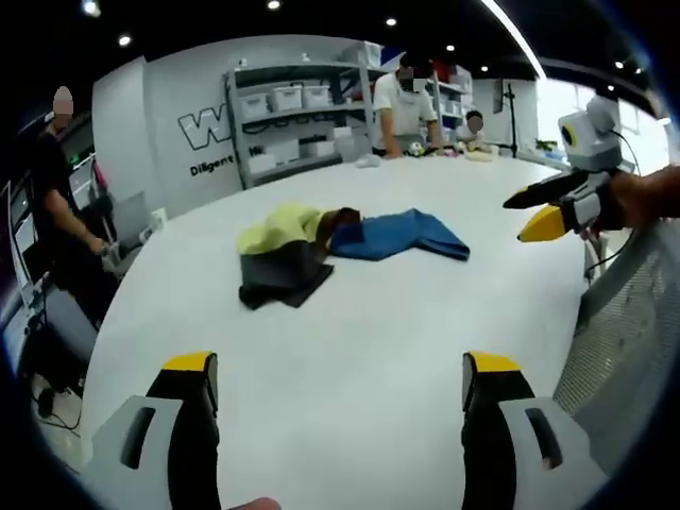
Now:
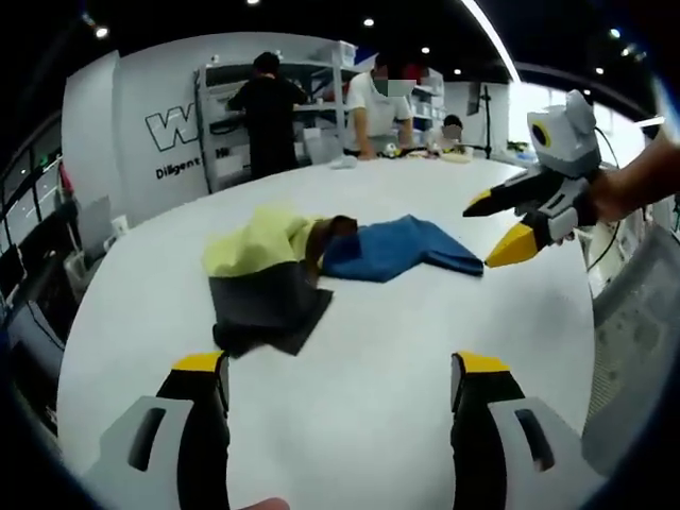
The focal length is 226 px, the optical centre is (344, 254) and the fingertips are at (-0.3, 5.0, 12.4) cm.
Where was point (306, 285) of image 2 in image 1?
[314, 261]
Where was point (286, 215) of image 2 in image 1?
[301, 206]
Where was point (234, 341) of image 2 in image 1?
[255, 297]
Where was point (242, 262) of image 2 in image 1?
[266, 242]
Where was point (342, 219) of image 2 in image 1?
[348, 210]
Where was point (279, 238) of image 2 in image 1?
[294, 223]
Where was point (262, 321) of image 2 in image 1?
[278, 283]
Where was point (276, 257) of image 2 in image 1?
[290, 237]
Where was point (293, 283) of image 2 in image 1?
[302, 257]
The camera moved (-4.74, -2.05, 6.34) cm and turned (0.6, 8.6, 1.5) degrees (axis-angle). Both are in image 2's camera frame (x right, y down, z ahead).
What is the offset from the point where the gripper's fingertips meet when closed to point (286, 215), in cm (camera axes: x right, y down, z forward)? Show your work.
Same point in image 1: (301, 206)
Lens distortion: small
Corrected for the turn = (301, 206) rotated by (-0.6, -8.6, -1.5) degrees = (263, 208)
Parallax in x = 263 − 286 = -23 px
Pixels from centre = 263 − 344 = -81 px
Depth = (focal length × move right − pixels from centre × move ahead) ÷ parallax = (226 × (-4.74) − (-81) × 6.34) ÷ (-23) = (-1071.24 − (-513.54)) ÷ (-23) = -557.7 ÷ (-23) = 24.2 cm
Right of the camera ≈ -6.4 cm
Down from the camera ≈ -4.4 cm
Offset = (right, down, depth) − fingertips = (-6.4, -4.4, 24.2) − (-0.3, 5.0, 12.4) = (-6.1, -9.4, 11.8) cm
Would closing now pinch that exact spot? no
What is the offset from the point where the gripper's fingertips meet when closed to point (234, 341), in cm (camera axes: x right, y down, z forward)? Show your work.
Same point in image 1: (255, 297)
Lens distortion: too large to triangulate
Depth ≈ 18.3 cm
Right of the camera ≈ -10.3 cm
Down from the camera ≈ 8.2 cm
Offset = (right, down, depth) − fingertips = (-10.3, 8.2, 18.3) − (-0.3, 5.0, 12.4) = (-10.0, 3.2, 5.9) cm
Would closing now pinch that exact spot? no
